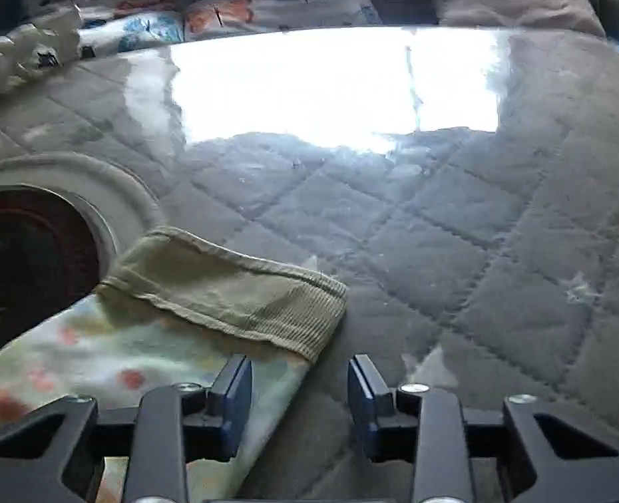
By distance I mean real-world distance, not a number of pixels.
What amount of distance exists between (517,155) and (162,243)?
0.671 feet

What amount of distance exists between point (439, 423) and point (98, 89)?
38.9cm

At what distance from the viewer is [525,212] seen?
0.767ft

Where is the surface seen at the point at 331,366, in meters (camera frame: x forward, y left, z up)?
(0.175, -0.008, -0.041)

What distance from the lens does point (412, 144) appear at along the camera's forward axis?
281 millimetres

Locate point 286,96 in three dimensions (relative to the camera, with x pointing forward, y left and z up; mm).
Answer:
(332, 16, 108)

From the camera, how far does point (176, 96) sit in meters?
0.345

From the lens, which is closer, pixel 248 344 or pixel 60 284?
pixel 248 344

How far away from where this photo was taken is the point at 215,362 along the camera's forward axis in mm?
174

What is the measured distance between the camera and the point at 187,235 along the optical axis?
0.213 meters

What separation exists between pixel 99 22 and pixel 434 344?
60.28 inches

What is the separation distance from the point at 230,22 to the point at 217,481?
4.587 ft

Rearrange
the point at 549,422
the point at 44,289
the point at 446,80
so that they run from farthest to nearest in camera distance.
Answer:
the point at 446,80, the point at 44,289, the point at 549,422

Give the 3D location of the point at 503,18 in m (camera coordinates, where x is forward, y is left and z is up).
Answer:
(1.355, -0.618, 0.735)

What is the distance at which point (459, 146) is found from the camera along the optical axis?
279 mm

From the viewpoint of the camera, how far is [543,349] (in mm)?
174

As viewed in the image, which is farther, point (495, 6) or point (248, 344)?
point (495, 6)

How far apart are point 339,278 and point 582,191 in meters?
0.153

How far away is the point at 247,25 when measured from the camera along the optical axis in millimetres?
1299

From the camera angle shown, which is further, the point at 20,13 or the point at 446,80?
the point at 20,13

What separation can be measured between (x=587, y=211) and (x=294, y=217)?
6.10 inches

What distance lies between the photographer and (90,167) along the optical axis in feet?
0.922

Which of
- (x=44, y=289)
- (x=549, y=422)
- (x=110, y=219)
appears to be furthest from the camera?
(x=110, y=219)
